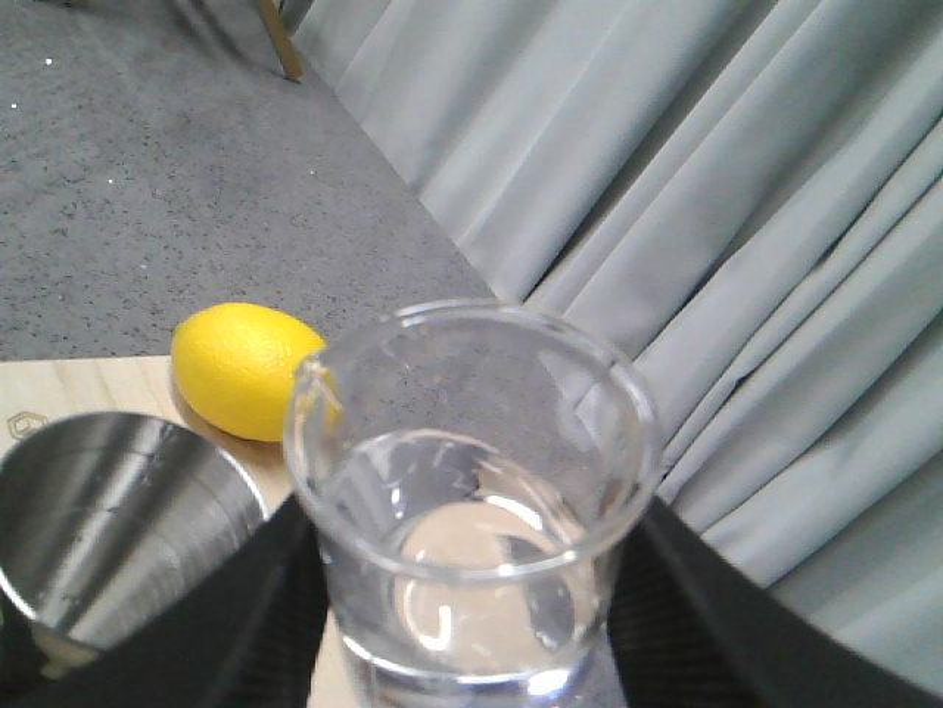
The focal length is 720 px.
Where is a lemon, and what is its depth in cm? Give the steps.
Location: (237, 353)
Edges: (210, 422), (264, 307)
Span in the image = sqrt((264 - 210)**2 + (422 - 307)**2) = 127 px
True span ~ 6.1 cm
Depth = focal length * true span / span in the image = 720 * 6.1 / 127 = 34.6 cm
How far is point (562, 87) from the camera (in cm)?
69.4
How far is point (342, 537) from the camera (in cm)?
8.4
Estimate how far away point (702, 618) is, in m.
0.076
